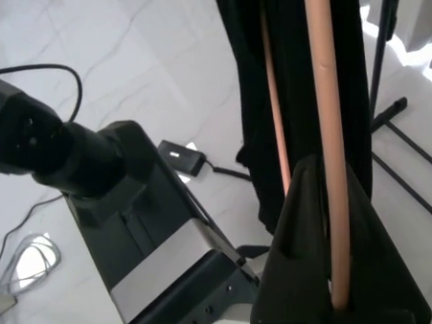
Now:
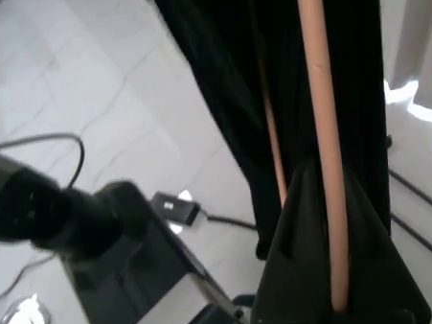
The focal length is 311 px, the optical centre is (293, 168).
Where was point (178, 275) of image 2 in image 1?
[182, 220]
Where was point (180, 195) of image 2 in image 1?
[186, 145]
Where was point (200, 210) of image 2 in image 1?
[206, 161]
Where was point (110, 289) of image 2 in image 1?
[114, 229]
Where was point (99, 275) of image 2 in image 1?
[102, 214]
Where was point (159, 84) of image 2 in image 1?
[167, 27]
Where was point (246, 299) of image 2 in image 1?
[250, 250]
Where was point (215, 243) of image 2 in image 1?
[219, 195]
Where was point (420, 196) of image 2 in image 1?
[431, 162]
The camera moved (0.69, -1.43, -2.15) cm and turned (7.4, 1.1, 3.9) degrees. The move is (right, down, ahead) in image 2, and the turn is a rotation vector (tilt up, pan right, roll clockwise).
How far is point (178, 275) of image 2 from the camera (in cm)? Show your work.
In image 1: (182, 220)
Lens distortion: small
Corrected for the turn = (182, 220) rotated by (-7.4, -1.1, -3.9) degrees = (177, 271)
Parallax in y = 271 − 275 = -4 px, too small to triangulate
Depth by eye ≈ 40.4 cm
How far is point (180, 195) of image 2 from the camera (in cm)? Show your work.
In image 1: (186, 145)
Lens distortion: small
Corrected for the turn = (186, 145) rotated by (-7.4, -1.1, -3.9) degrees = (179, 193)
Parallax in y = 193 − 195 = -2 px, too small to triangulate
Depth by eye ≈ 134.6 cm
